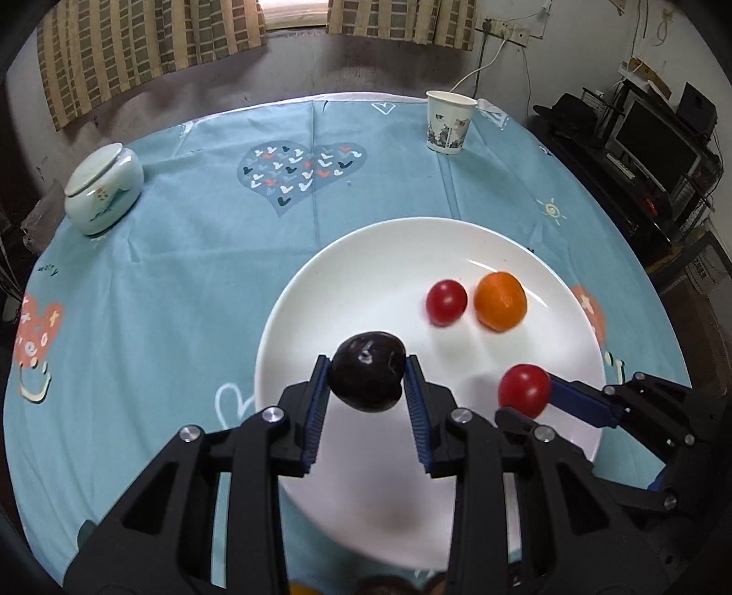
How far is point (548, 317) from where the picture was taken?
205mm

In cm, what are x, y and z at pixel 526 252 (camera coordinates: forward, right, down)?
(21.5, 14.0, -3.3)

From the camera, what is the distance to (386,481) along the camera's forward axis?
14.4 centimetres

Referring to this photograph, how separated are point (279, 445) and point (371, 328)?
0.14 meters

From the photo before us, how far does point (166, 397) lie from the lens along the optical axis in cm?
16.2

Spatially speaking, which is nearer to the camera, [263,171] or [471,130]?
[263,171]

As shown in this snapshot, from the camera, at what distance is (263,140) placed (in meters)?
0.35

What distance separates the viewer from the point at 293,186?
296 millimetres

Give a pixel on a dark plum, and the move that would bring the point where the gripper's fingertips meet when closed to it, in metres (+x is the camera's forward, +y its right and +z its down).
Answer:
[367,370], offset (-0.024, 0.001, -0.004)

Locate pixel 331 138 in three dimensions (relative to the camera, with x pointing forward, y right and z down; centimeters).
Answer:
(35.3, -4.7, -21.3)

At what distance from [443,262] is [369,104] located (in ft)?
1.21

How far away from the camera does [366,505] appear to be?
0.431 feet

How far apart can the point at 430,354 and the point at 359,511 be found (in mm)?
118

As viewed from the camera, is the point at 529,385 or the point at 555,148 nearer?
the point at 529,385

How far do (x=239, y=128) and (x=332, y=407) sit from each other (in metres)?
0.43

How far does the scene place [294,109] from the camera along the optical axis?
15.86 inches

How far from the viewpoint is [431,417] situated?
79 mm

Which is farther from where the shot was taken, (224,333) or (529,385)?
(224,333)
